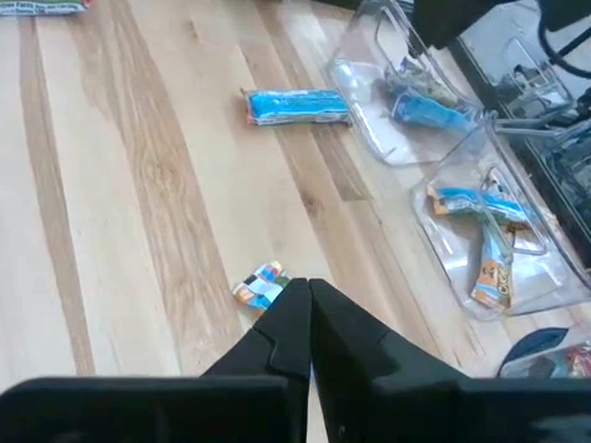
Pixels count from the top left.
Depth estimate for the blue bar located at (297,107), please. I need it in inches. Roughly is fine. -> 15
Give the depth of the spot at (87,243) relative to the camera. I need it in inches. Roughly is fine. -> 9
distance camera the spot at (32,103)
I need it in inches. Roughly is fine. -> 10
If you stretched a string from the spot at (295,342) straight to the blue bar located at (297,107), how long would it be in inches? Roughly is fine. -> 13
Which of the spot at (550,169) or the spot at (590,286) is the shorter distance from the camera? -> spot at (590,286)
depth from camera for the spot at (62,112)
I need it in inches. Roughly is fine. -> 11
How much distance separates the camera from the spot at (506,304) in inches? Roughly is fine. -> 15
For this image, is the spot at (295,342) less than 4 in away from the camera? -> yes
